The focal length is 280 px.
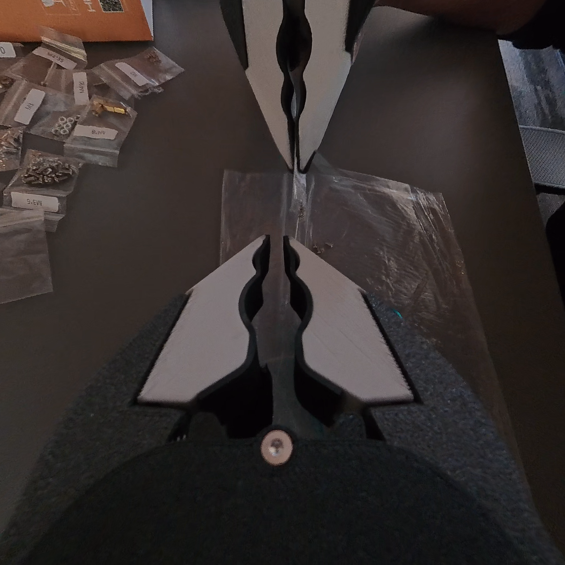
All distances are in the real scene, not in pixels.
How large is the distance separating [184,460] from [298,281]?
0.066m

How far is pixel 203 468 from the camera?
0.167ft

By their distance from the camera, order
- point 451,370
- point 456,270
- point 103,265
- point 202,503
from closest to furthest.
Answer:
1. point 202,503
2. point 451,370
3. point 103,265
4. point 456,270

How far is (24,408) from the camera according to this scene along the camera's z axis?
0.500 feet

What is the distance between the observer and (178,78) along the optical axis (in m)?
0.231

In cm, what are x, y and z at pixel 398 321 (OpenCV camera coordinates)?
(3.5, 1.1, 8.6)

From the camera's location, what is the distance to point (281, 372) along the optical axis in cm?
17.1

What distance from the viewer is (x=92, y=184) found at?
0.636 feet

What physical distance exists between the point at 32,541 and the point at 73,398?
0.441 feet

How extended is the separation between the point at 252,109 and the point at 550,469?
0.319 meters

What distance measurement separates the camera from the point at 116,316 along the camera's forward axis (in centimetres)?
17.1

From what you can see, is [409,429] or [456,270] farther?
[456,270]

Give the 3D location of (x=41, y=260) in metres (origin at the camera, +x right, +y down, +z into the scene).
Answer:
(-0.150, -0.015, 0.174)

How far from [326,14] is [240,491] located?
0.203 metres

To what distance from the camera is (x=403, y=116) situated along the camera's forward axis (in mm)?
244

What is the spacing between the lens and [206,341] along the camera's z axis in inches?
3.09

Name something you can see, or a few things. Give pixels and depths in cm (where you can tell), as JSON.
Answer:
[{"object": "dark table", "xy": [163, 257], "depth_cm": 18.4}, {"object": "clear plastic bag", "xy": [381, 239]}, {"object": "chair", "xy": [562, 156], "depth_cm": 36.3}]
